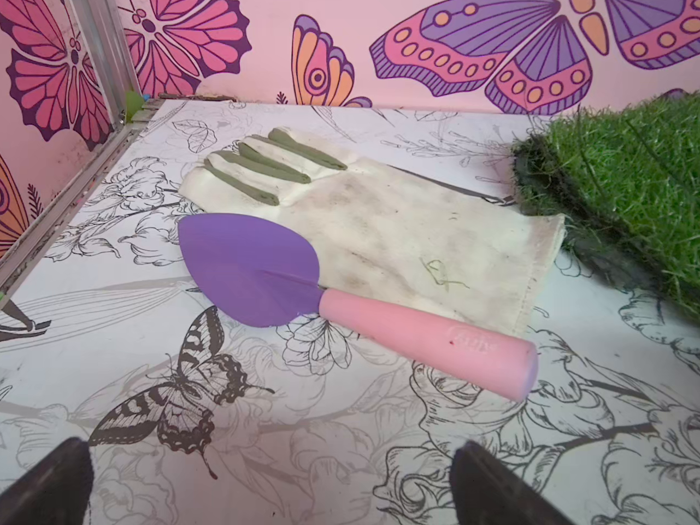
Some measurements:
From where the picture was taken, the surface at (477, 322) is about 224 mm away.
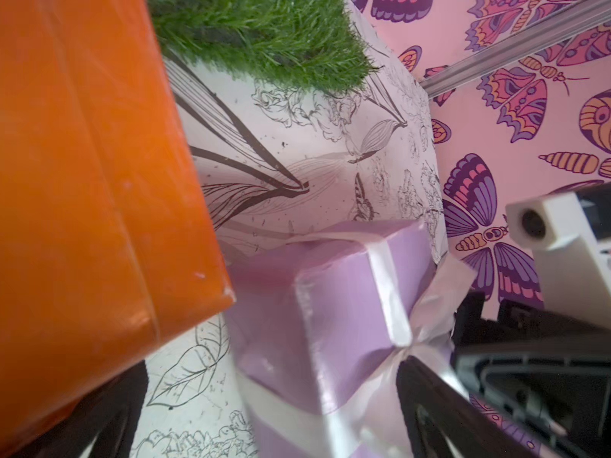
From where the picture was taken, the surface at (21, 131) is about 46 mm away.
